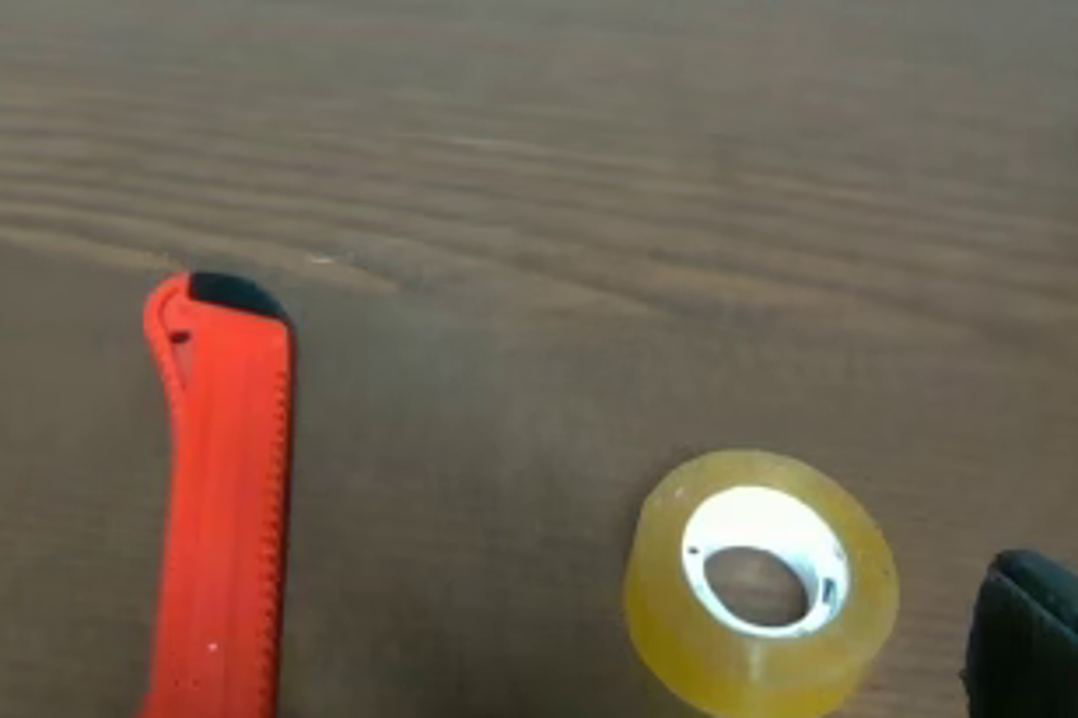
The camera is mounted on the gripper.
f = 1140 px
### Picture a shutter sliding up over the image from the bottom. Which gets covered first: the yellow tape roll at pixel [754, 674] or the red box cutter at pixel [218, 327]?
the yellow tape roll

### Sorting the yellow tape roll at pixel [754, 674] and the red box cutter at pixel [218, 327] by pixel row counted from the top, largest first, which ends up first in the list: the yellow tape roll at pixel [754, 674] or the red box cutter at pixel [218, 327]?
the yellow tape roll

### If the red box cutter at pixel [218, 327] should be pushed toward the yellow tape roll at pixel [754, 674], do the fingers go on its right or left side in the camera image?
left

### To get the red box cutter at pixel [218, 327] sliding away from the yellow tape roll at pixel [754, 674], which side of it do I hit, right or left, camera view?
right

